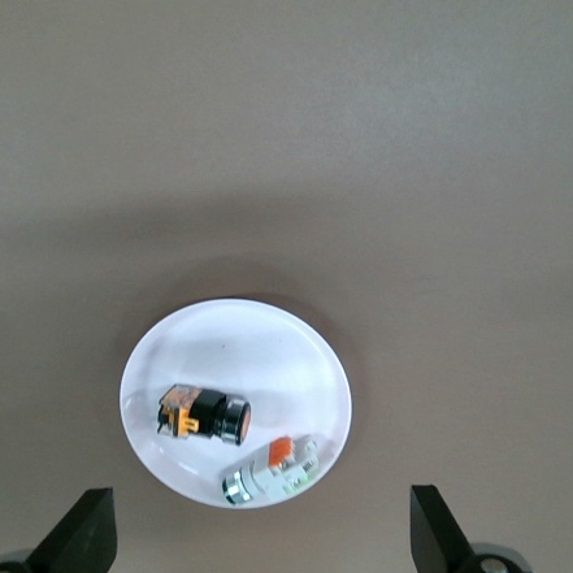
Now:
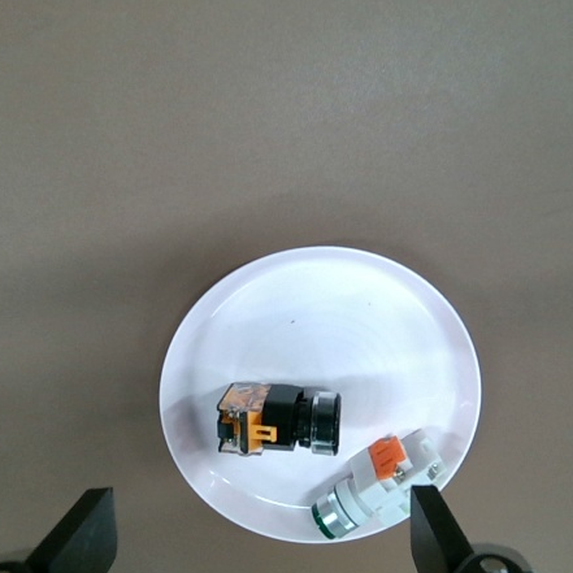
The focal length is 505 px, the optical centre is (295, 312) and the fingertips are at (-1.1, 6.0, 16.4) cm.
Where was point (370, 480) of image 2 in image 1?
[264, 466]
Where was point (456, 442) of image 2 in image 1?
[332, 447]
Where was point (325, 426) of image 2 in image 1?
[232, 425]
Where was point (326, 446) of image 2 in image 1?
[231, 439]
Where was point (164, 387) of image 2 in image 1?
[124, 382]
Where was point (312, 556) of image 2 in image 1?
[221, 516]
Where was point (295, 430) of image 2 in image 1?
[212, 425]
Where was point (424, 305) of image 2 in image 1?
[319, 350]
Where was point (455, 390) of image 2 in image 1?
[336, 410]
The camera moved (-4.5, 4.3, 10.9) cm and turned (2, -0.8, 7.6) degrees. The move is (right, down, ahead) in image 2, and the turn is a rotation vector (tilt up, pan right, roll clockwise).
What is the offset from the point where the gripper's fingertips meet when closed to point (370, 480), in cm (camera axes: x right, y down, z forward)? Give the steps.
Same point in image 1: (264, 466)
Lens distortion: small
Corrected for the turn = (264, 466) rotated by (-2, 0.8, -7.6) degrees = (293, 488)
Disparity in x = 293 - 370 = -77 px
Pixels from centre = 293 - 295 = -2 px
Depth = (focal length * move right - pixels from centre * move ahead) / disparity = (505 * (-4.5) - (-2) * 10.9) / (-77) = (-2272.5 - (-21.8)) / (-77) = -2250.7 / (-77) = 29.2 cm
Right of the camera = (x - centre x) * depth / focal length = (370 - 295) * 29.2 / 505 = 4.3 cm
Down from the camera = (y - centre y) * depth / focal length = (480 - 312) * 29.2 / 505 = 9.7 cm
From the fingertips = (right, down, depth) - fingertips = (4.3, 9.7, 29.2) - (-1.1, 6.0, 16.4) = (5.4, 3.7, 12.8) cm
If I closed now, would that point be between the fingertips? no
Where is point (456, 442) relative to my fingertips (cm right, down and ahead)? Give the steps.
Same point in image 1: (332, 447)
Lens distortion: small
Corrected for the turn = (332, 447) rotated by (-2, 0.8, -7.6) degrees = (358, 460)
Disparity in x = 358 - 456 = -98 px
Pixels from centre = 358 - 295 = 63 px
Depth = (focal length * move right - pixels from centre * move ahead) / disparity = (505 * (-4.5) - 63 * 10.9) / (-98) = (-2272.5 - 686.7) / (-98) = -2959.2 / (-98) = 30.2 cm
Right of the camera = (x - centre x) * depth / focal length = (456 - 295) * 30.2 / 505 = 9.6 cm
Down from the camera = (y - centre y) * depth / focal length = (442 - 312) * 30.2 / 505 = 7.8 cm
From the fingertips = (right, down, depth) - fingertips = (9.6, 7.8, 30.2) - (-1.1, 6.0, 16.4) = (10.7, 1.8, 13.8) cm
If I closed now, would that point be between the fingertips? no
